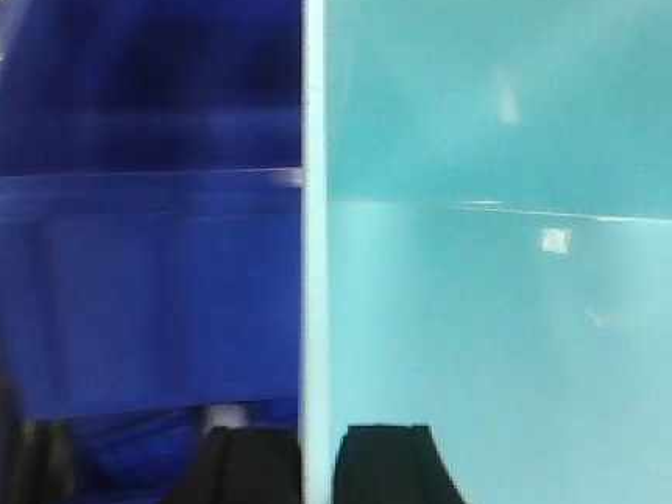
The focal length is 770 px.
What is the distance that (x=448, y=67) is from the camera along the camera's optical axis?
24.2cm

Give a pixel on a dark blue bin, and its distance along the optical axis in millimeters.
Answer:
[137,195], 331 millimeters

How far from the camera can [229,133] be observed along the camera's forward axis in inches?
27.09

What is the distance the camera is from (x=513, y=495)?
0.657 ft

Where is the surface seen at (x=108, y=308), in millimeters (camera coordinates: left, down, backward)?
(116, 29, -389)

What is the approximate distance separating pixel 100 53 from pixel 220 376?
384 mm

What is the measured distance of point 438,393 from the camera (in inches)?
8.36

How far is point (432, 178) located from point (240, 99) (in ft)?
1.669

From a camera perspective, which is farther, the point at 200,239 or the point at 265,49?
the point at 265,49

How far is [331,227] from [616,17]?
111 mm

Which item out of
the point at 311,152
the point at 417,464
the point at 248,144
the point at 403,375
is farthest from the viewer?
the point at 248,144

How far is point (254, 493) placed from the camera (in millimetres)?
94

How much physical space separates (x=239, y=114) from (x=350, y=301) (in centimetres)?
49.7

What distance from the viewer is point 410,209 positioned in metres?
0.248

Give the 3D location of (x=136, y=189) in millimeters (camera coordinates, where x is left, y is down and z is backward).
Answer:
(86, -27, -329)

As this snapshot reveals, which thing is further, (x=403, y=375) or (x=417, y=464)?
(x=403, y=375)

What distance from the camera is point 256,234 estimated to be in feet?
1.166

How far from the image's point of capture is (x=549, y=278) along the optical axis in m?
0.237
